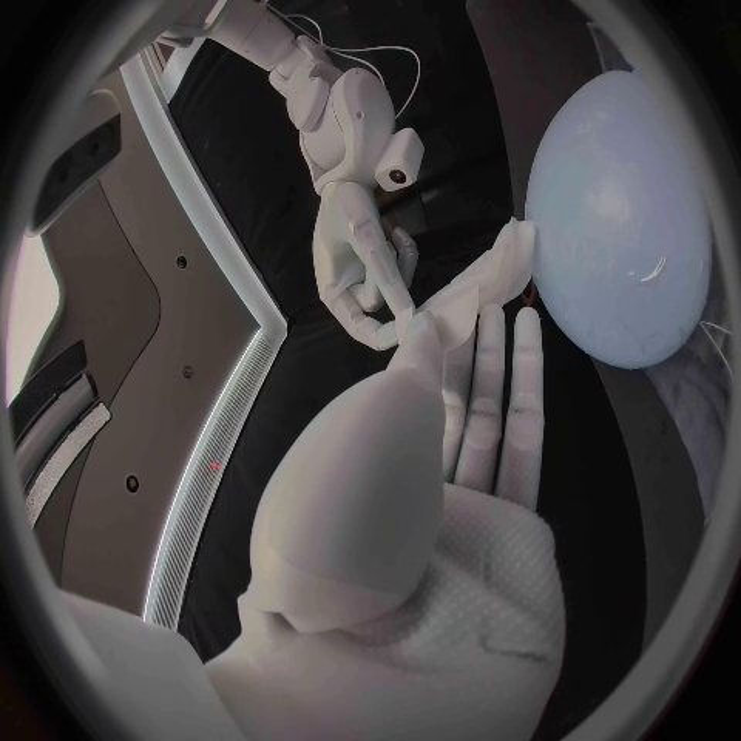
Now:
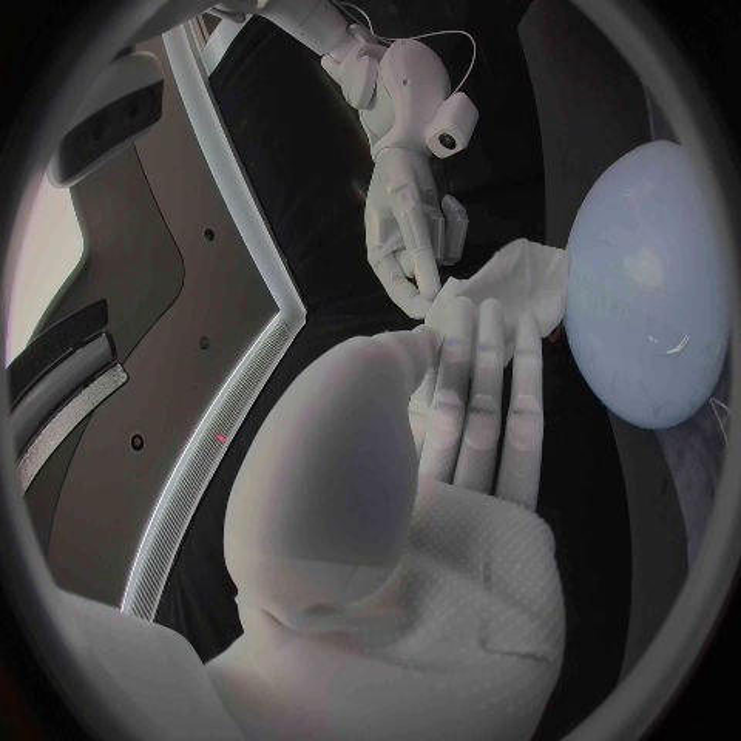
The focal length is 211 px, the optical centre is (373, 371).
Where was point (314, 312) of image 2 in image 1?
[294, 322]
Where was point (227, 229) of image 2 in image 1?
[199, 253]
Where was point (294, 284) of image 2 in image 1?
[271, 298]
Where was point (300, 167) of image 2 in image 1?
[265, 180]
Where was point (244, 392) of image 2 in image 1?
[233, 415]
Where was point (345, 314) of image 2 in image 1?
[325, 319]
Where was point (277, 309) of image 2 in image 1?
[257, 326]
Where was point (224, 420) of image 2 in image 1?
[216, 447]
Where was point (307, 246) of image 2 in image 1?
[281, 257]
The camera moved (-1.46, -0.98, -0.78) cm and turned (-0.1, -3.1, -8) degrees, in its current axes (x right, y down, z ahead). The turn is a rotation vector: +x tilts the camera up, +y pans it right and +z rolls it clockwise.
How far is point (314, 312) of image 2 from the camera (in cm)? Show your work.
Same point in image 1: (294, 322)
Lens distortion: too large to triangulate
Estimated depth ≈ 164.5 cm
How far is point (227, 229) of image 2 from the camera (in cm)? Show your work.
Same point in image 1: (199, 253)
Lens distortion: too large to triangulate
Estimated depth ≈ 106.9 cm
